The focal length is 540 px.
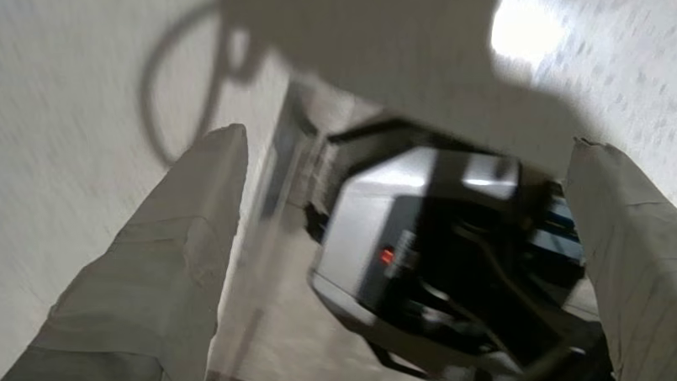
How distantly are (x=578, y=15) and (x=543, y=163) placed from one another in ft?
0.235

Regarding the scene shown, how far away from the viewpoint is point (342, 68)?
0.259 meters

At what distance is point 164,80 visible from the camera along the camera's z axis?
0.270 meters

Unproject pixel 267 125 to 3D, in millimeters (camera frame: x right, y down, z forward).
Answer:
(-36, -33, 275)

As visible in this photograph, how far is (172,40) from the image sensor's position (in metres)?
0.260

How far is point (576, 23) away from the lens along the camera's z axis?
236 mm

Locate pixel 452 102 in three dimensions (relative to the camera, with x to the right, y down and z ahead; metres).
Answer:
(0.055, -0.043, 0.260)

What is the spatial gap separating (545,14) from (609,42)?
0.105 ft

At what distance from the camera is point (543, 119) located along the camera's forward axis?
257 mm

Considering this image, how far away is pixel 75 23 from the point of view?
0.859ft

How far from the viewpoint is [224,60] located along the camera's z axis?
262 mm

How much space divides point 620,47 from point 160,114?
0.729 feet

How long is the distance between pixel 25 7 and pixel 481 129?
226 mm

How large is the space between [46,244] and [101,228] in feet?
0.125

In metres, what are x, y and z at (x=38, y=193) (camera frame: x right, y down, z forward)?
(-0.167, 0.001, 0.307)

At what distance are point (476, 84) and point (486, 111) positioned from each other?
0.57 inches

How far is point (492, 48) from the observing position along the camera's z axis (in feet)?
0.808

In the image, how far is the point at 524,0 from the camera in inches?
9.24
